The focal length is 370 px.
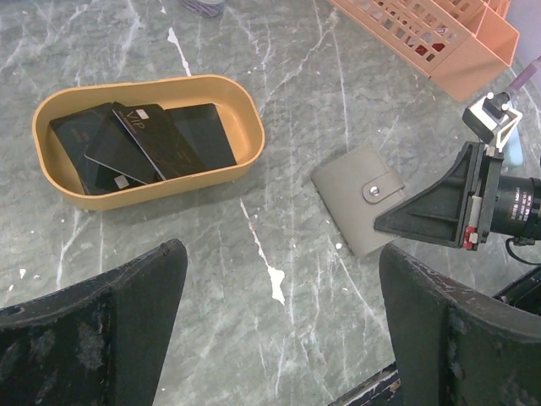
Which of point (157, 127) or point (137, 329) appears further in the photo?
point (157, 127)

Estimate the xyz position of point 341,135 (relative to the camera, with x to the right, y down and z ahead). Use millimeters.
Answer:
(89, -83, 446)

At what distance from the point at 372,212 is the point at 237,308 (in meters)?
0.167

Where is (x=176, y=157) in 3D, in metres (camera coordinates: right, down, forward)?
(-0.088, -0.042, 0.350)

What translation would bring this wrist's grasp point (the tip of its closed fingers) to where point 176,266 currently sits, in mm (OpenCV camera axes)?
(-40, 5, -11)

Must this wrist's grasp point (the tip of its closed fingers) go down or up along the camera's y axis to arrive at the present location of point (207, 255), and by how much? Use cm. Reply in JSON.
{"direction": "down", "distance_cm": 3.1}

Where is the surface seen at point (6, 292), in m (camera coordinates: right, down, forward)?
(-0.204, 0.069, 0.296)

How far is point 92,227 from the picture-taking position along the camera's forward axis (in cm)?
32.9

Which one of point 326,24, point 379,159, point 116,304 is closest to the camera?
point 116,304

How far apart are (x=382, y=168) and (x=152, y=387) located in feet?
1.045

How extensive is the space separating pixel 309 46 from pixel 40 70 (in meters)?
0.305

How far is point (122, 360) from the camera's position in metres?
0.098

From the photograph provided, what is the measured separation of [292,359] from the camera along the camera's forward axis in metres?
0.342

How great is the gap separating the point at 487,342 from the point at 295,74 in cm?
43.4

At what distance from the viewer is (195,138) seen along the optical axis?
0.378 metres

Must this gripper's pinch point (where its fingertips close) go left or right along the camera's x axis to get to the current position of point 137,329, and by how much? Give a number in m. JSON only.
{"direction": "left", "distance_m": 0.043}

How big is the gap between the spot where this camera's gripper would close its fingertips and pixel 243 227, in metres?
0.224

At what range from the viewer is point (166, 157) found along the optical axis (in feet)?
1.123

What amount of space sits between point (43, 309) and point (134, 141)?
0.271 meters

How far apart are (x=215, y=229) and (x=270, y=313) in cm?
9.6

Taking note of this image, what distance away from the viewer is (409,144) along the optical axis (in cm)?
47.7

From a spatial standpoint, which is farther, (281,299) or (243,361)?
(281,299)

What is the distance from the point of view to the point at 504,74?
599mm

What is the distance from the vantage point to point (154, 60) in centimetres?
40.1

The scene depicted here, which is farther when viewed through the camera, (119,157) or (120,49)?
(120,49)

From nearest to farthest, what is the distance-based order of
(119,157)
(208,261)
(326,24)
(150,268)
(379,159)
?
(150,268) → (119,157) → (208,261) → (379,159) → (326,24)

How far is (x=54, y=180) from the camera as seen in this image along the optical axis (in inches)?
11.54
